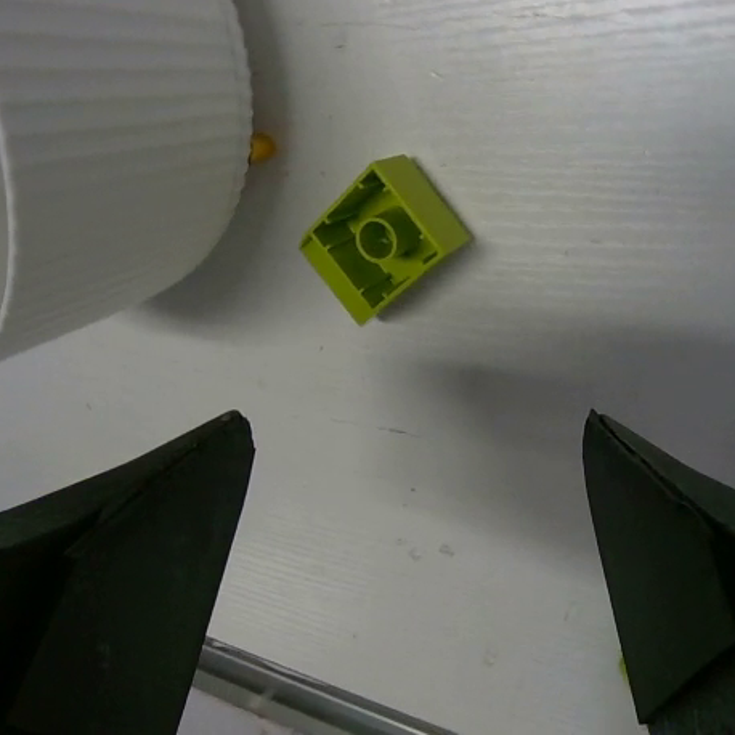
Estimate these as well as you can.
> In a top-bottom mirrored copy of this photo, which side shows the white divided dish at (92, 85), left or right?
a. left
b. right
a
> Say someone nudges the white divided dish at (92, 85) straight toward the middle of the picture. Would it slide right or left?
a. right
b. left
a
